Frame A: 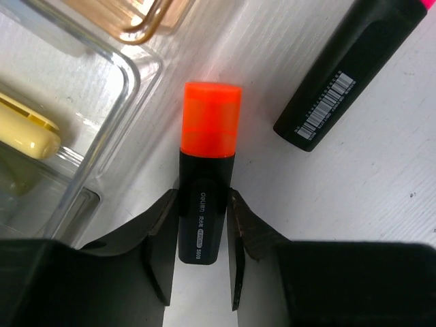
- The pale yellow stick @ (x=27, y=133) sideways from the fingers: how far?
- left: 3 inches
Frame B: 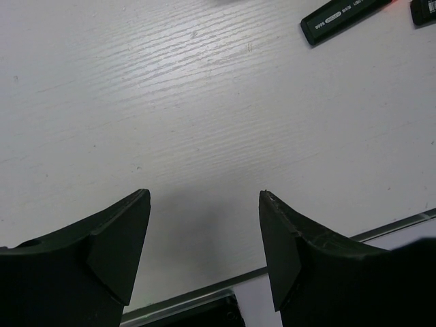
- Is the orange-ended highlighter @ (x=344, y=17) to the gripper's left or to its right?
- right
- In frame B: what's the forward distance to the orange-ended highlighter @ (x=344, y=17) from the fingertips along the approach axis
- 6 inches
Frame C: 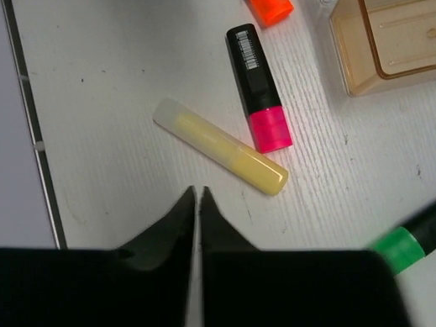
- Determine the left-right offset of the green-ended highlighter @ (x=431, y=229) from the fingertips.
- right: 7 inches
